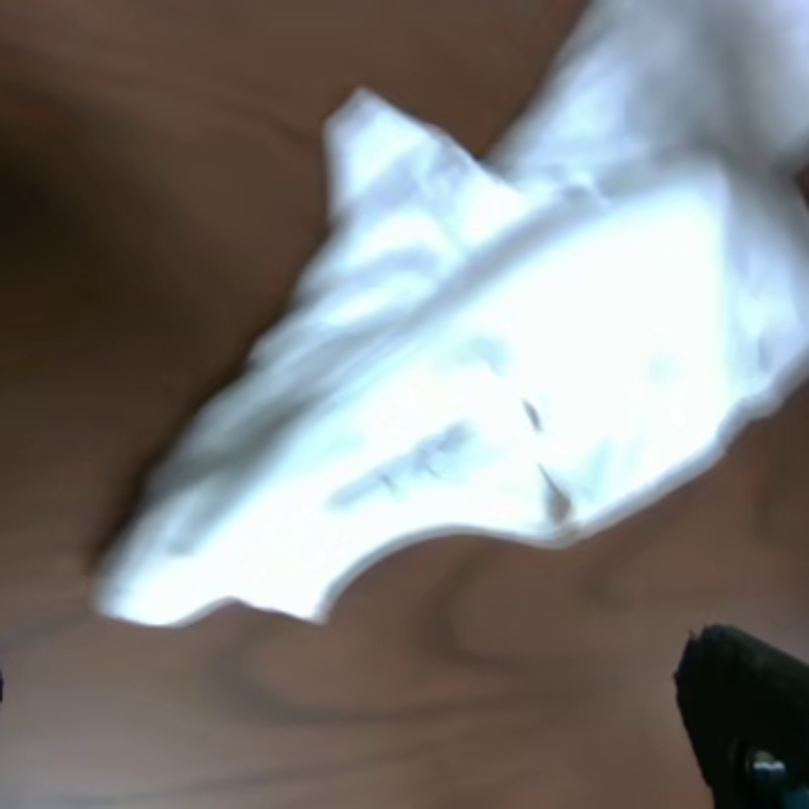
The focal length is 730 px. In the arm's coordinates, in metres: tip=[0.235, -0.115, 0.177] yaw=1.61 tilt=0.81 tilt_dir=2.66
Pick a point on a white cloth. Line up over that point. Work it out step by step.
White cloth: pixel (574, 302)
Where the gripper would land: (94, 602)
Offset right in the picture: about 0.231 m
Offset up in the picture: about 0.152 m
Picture right, in the arm's axes = (cos(yaw), sin(yaw)) = (cos(1.61), sin(1.61)) = (-0.039, 0.999)
Picture up, in the arm's axes = (-sin(yaw), cos(yaw)) = (-0.999, -0.039)
Move = offset right * picture right + offset up * picture up = 0.231 * (-0.039, 0.999) + 0.152 * (-0.999, -0.039) = (-0.161, 0.225) m
Goal = tip + move = (0.235, -0.115) + (-0.161, 0.225) = (0.074, 0.110) m
Distance to move = sqrt((-0.161)^2 + 0.225^2) = 0.277 m
Lined up already (within 0.02 m)? 0.277 >= 0.02, so no
